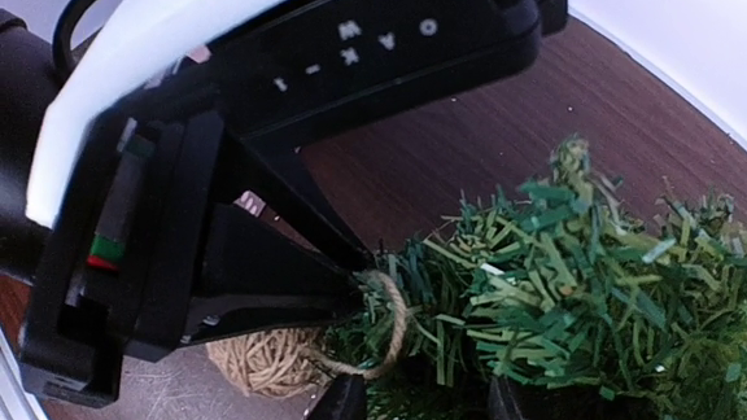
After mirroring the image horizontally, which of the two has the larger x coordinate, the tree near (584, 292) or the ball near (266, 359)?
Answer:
the ball
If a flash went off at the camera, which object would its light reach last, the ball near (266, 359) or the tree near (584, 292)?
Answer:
the ball
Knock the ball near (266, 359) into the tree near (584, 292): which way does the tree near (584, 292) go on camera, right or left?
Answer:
right
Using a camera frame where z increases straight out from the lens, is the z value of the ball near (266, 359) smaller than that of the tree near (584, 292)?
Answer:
no
